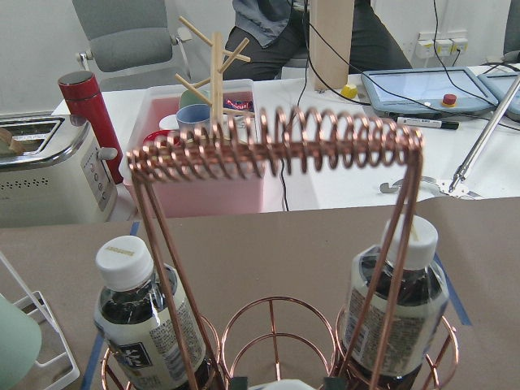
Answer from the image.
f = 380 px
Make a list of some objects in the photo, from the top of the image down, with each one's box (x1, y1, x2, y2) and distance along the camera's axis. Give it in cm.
gray office chair: [72, 0, 192, 91], 195.7 cm
gray office chair: [503, 0, 520, 63], 150.5 cm
wooden mug tree: [176, 16, 250, 126], 76.7 cm
blue drawing board: [362, 67, 498, 118], 96.2 cm
red thermos bottle: [58, 71, 123, 184], 67.1 cm
blue drawing board: [479, 72, 520, 121], 98.7 cm
pink plastic bin: [120, 80, 263, 217], 65.8 cm
light green cup: [179, 89, 210, 110], 81.1 cm
blue cup: [176, 104, 210, 132], 75.4 cm
silver toaster: [0, 115, 117, 228], 57.8 cm
black marker: [396, 117, 459, 130], 90.2 cm
bottle with white cap: [341, 215, 448, 390], 23.2 cm
bottle with white cap: [94, 236, 208, 390], 22.7 cm
white dish rack: [0, 251, 80, 390], 39.7 cm
light green cup: [0, 295, 42, 390], 30.8 cm

